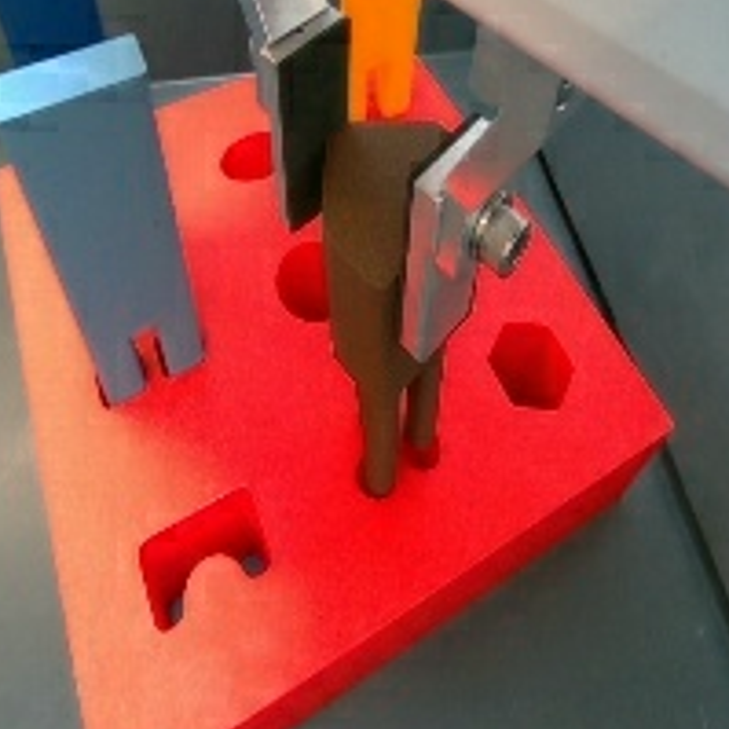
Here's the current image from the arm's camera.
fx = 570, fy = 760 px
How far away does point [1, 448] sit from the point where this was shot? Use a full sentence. The distance between the lens and point [1, 448] is 262 mm.
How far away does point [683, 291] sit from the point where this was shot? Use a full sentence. The distance between the lens and point [683, 291] is 289 mm.
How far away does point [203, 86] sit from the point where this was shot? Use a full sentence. The distance between the lens and point [203, 86] is 388 mm.
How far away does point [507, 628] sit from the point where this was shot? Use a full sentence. The distance between the lens and point [507, 628] is 244 mm.
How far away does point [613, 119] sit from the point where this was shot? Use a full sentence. The distance between the lens and point [613, 119] is 336 mm.
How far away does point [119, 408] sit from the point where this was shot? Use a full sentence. The distance between the lens and point [119, 408] is 220 mm.
